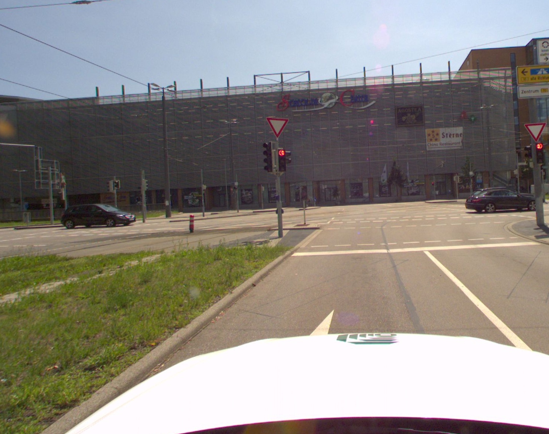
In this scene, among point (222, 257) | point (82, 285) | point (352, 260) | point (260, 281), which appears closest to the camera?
point (260, 281)

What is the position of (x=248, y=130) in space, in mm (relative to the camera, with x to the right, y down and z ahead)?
(-4278, -16414, 72598)

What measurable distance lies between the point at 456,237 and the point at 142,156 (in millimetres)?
75457

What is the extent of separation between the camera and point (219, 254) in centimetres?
948

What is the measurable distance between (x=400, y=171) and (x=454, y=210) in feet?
119

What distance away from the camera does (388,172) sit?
65.4 metres

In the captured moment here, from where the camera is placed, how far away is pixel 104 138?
273 feet

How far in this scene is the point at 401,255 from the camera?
338 inches

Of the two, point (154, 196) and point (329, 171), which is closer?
point (329, 171)

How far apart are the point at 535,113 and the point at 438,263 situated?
248 feet

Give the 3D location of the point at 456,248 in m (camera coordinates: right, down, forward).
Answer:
(4.90, 0.86, 9.13)

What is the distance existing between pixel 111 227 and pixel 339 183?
49.7 meters

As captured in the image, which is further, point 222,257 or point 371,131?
point 371,131

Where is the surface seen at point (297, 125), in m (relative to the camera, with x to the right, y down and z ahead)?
(4.79, -17.16, 69.79)

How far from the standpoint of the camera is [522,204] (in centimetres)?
1936

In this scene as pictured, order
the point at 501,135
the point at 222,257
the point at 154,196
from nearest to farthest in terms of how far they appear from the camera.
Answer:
the point at 222,257, the point at 501,135, the point at 154,196

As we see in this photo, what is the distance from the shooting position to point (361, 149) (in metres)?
66.6

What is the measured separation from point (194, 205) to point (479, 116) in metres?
57.1

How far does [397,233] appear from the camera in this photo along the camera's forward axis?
13145 millimetres

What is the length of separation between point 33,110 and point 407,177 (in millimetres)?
75173

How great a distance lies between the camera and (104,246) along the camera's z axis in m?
15.2

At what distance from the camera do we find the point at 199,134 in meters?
79.6

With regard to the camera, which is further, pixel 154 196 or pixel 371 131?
pixel 154 196
